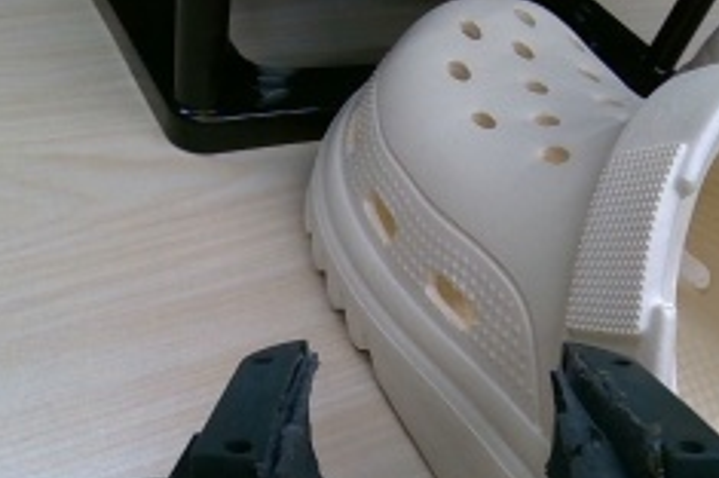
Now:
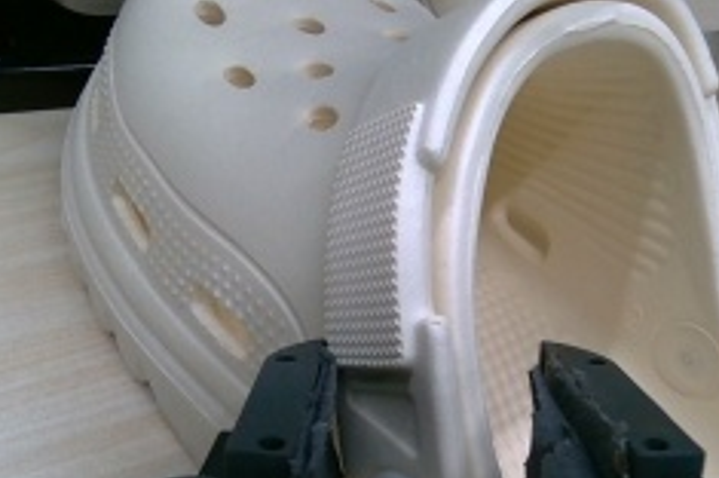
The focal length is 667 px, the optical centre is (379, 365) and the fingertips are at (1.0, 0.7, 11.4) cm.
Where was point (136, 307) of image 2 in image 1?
[372, 288]
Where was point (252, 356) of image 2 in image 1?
[475, 329]
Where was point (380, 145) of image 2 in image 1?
[642, 171]
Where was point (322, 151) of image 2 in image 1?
[558, 180]
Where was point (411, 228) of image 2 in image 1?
[661, 236]
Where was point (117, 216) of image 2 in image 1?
[366, 217]
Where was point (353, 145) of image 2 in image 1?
[614, 170]
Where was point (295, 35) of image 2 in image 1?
[525, 93]
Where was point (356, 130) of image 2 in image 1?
[616, 159]
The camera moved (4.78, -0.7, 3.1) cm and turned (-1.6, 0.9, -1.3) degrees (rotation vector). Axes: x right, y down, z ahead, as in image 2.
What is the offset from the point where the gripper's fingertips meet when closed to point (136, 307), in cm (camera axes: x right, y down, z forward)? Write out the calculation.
Same point in image 1: (372, 288)
Lens distortion: small
Corrected for the turn = (372, 288) rotated by (1.6, -0.9, 1.3) degrees = (363, 269)
Disparity in x = 363 - 136 = 227 px
Pixels from centre = 363 - 379 = -16 px
Depth = (focal length * move right - pixels from centre * move ahead) / disparity = (667 * 4.78 - (-16) * 3.1) / 227 = (3188.26 - (-49.6)) / 227 = 3237.86 / 227 = 14.3 cm
Right of the camera = (x - centre x) * depth / focal length = (136 - 379) * 14.3 / 667 = -5.2 cm
Down from the camera = (y - centre y) * depth / focal length = (307 - 365) * 14.3 / 667 = -1.2 cm
Offset = (right, down, depth) - fingertips = (-5.2, -1.2, 14.3) - (1.0, 0.7, 11.4) = (-6.2, -1.9, 2.9) cm
Is that point where the fingertips would close? no
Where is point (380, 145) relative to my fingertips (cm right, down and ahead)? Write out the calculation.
Same point in image 1: (642, 171)
Lens distortion: small
Corrected for the turn = (642, 171) rotated by (1.6, -0.9, 1.3) degrees = (637, 158)
Disparity in x = 637 - 380 = 257 px
Pixels from centre = 637 - 379 = 258 px
Depth = (focal length * move right - pixels from centre * move ahead) / disparity = (667 * 4.78 - 258 * 3.1) / 257 = (3188.26 - 799.8) / 257 = 2388.46 / 257 = 9.3 cm
Right of the camera = (x - centre x) * depth / focal length = (380 - 379) * 9.3 / 667 = 0.0 cm
Down from the camera = (y - centre y) * depth / focal length = (145 - 365) * 9.3 / 667 = -3.1 cm
Offset = (right, down, depth) - fingertips = (0.0, -3.1, 9.3) - (1.0, 0.7, 11.4) = (-1.0, -3.8, -2.1) cm
Is that point where the fingertips would close? no
